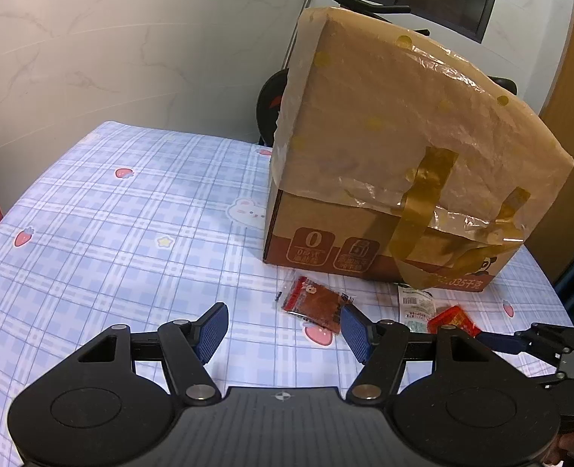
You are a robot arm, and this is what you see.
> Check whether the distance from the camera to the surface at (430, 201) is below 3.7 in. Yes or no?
No
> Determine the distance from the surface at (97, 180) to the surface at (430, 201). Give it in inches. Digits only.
15.7
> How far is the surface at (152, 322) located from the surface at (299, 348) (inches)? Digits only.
4.8
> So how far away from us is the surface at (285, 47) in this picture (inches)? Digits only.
58.1
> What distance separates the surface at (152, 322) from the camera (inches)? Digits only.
8.0
